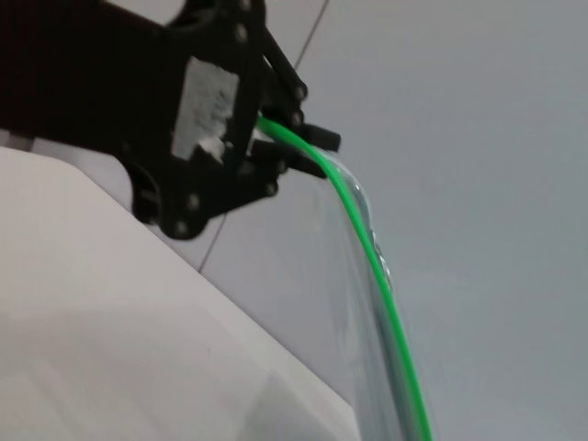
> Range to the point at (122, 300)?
48.8 cm
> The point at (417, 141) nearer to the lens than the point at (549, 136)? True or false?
False
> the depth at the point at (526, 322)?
41.6 cm
